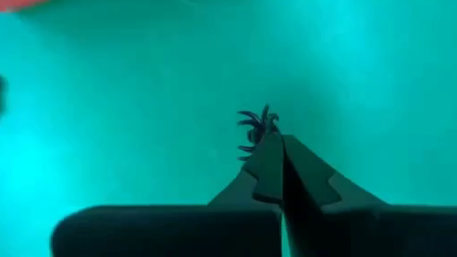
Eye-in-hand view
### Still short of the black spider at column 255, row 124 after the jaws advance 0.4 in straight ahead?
yes

